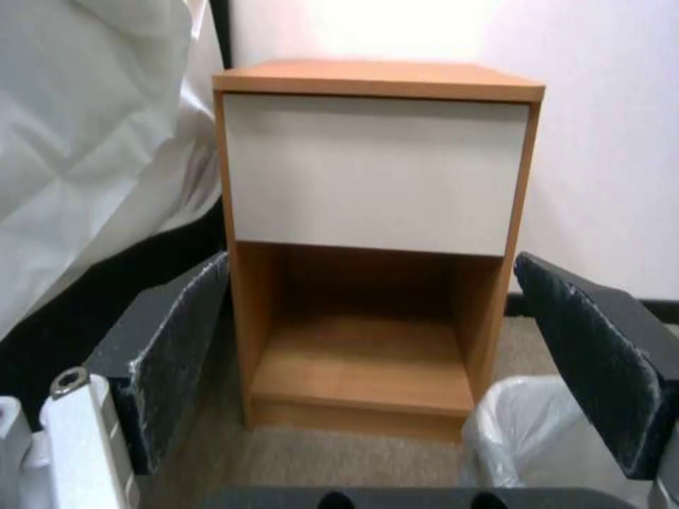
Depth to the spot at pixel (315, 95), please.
Approximately 40.1 centimeters.
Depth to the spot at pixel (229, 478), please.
Approximately 52.6 centimeters.
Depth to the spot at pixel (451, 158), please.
Approximately 41.2 centimeters.
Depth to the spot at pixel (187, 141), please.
Approximately 45.1 centimeters.
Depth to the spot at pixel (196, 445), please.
Approximately 56.2 centimeters.
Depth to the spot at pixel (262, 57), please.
Approximately 70.2 centimeters.
